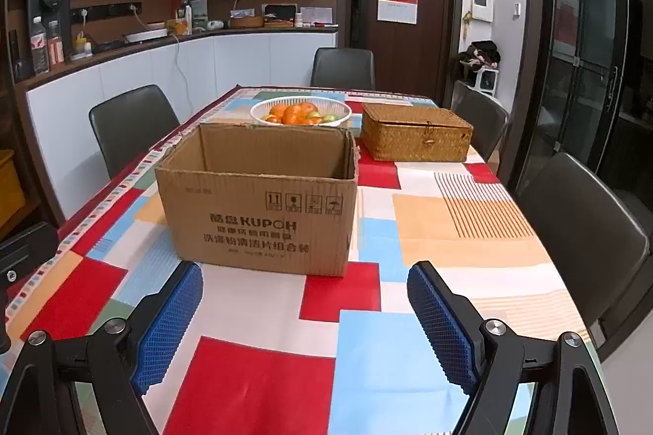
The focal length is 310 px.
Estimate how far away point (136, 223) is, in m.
0.470
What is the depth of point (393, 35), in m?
2.273
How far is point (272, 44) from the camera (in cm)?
200.1
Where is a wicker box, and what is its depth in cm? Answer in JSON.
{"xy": [398, 134], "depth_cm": 64.8}
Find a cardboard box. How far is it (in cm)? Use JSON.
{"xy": [249, 196], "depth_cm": 32.5}
